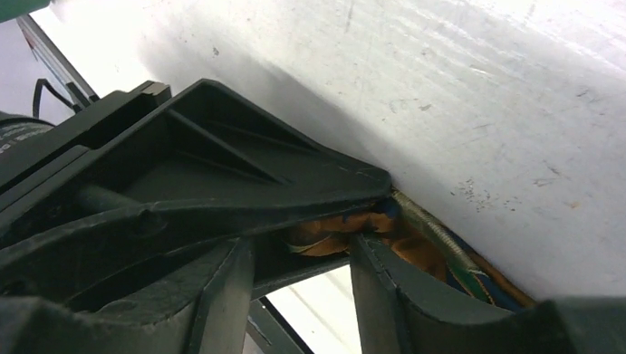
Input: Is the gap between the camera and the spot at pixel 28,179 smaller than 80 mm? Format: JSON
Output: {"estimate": false}
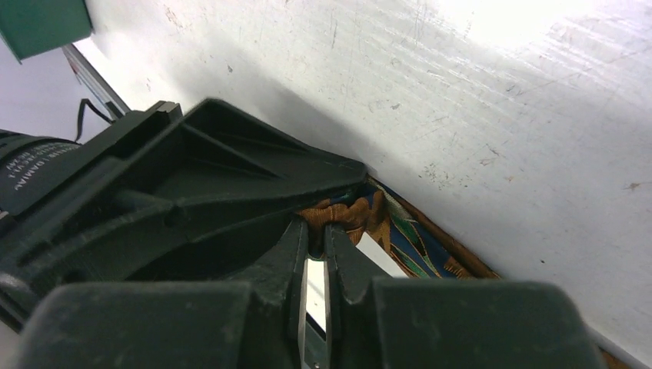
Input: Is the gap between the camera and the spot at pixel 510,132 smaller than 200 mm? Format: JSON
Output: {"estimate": true}
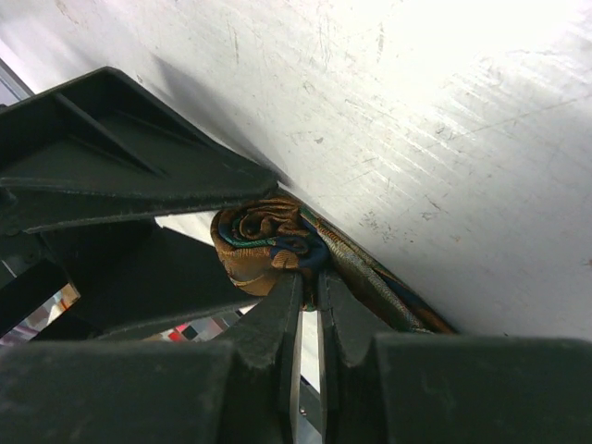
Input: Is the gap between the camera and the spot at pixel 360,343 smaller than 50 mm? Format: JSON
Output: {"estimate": false}
